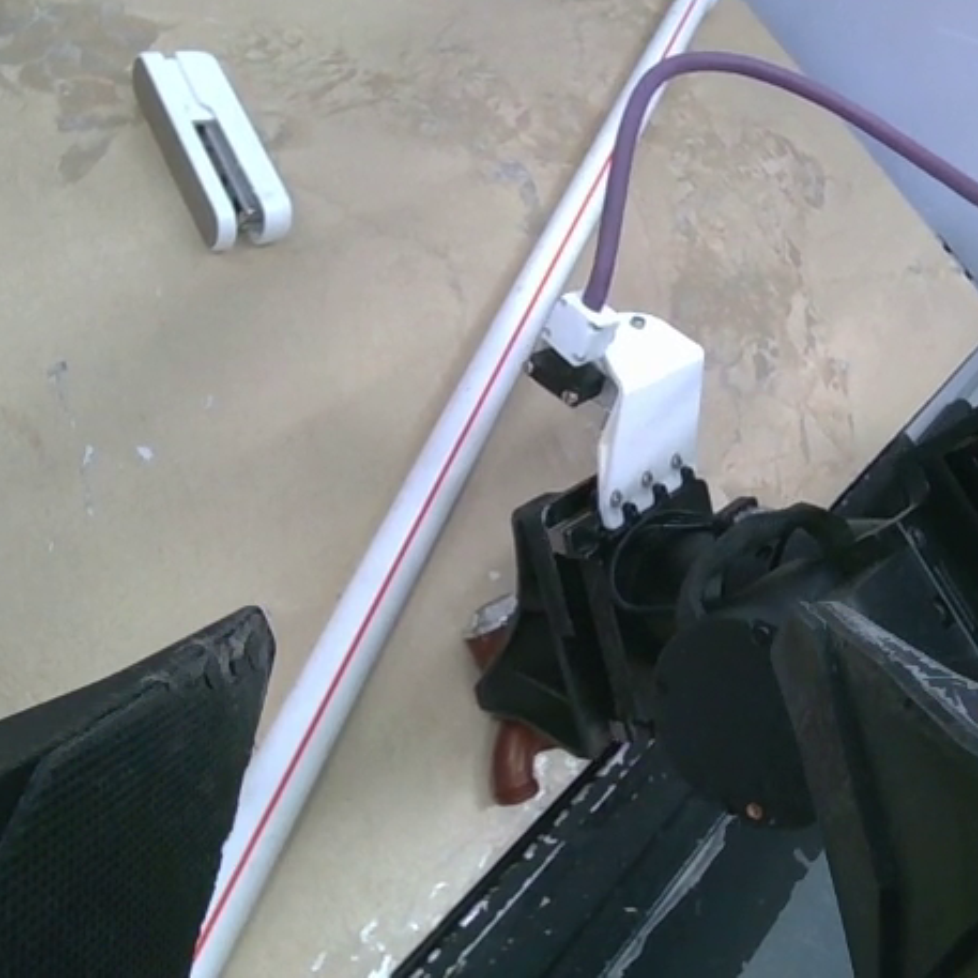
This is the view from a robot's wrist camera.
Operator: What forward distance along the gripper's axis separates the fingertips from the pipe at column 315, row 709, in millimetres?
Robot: 91 millimetres
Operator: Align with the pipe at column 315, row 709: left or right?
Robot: left
